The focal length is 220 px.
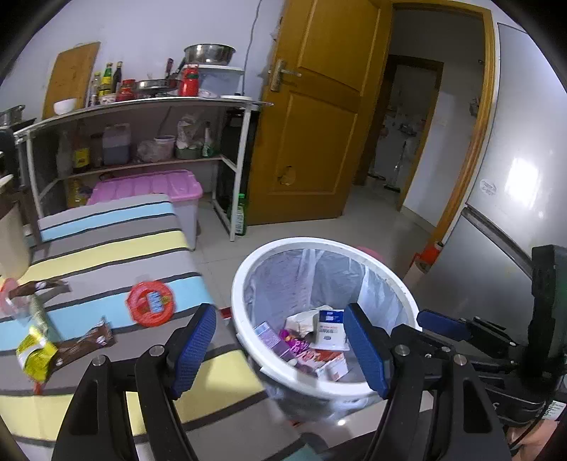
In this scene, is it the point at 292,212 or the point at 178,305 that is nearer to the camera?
the point at 178,305

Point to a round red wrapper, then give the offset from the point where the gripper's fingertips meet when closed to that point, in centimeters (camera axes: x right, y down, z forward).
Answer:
[151, 303], offset (-11.4, 1.5, 3.4)

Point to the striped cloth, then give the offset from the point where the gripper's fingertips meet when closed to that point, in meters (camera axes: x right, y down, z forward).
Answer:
(117,255), offset (-0.215, -0.024, 0.099)

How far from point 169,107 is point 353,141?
118.8 cm

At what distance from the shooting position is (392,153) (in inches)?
111.66

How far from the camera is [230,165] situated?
1.011 m

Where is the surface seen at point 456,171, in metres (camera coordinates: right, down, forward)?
(1.774, -0.763, 1.548)

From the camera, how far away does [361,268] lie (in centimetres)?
33.1

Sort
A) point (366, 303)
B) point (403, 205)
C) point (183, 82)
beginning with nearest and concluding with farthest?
point (366, 303)
point (183, 82)
point (403, 205)

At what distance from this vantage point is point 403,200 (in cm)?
220.6

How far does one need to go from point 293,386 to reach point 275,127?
113.7cm

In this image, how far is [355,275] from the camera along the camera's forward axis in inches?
13.40

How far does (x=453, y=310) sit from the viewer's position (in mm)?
542

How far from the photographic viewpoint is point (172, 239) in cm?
28.1

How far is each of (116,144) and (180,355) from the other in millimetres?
1178

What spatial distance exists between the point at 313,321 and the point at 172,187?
835 millimetres

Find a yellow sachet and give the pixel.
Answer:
[34,353]

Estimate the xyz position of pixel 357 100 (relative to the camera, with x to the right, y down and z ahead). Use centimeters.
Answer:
(49.2, -93.8, 109.5)

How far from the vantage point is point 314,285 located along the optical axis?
36.9 centimetres
